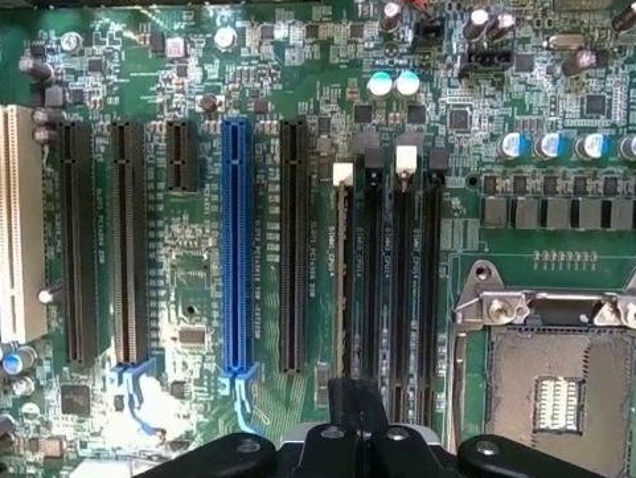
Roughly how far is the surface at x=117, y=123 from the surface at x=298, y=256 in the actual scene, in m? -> Around 0.080 metres, point to point.
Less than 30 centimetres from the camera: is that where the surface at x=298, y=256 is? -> yes
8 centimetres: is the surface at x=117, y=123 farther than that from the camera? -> yes
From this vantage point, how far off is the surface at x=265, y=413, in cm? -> 19.8 centimetres.
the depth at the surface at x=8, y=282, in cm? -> Estimated at 18.6 centimetres.
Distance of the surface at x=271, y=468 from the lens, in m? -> Maybe 0.099 metres.
